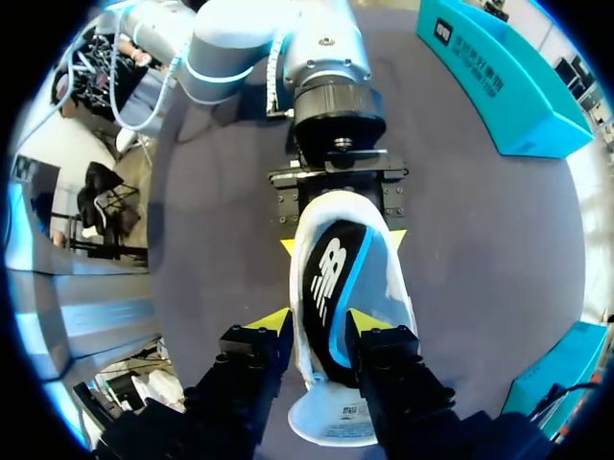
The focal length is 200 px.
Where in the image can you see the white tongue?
(331,422)

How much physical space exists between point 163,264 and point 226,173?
197mm

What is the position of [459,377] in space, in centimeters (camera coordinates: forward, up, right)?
(18.8, -20.8, 20.3)

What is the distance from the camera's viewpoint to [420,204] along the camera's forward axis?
22.2 cm

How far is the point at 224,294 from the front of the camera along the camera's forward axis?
249mm

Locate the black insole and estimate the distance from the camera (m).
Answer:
[331, 278], 0.133 m

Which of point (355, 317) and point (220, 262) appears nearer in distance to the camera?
point (355, 317)

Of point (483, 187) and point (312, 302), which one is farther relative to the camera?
point (483, 187)

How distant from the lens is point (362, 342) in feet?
0.256

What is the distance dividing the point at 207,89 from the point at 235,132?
95 millimetres

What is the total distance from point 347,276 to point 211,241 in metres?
0.221

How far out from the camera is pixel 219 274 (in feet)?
0.828

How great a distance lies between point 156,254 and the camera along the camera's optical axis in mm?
277

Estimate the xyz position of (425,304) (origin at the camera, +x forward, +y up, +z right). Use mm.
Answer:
(211, -83, 126)

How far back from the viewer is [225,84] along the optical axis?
187mm

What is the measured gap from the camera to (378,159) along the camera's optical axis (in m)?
0.172

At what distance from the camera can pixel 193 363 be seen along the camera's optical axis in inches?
9.79

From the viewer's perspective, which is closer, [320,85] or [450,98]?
[320,85]

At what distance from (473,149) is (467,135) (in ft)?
0.078
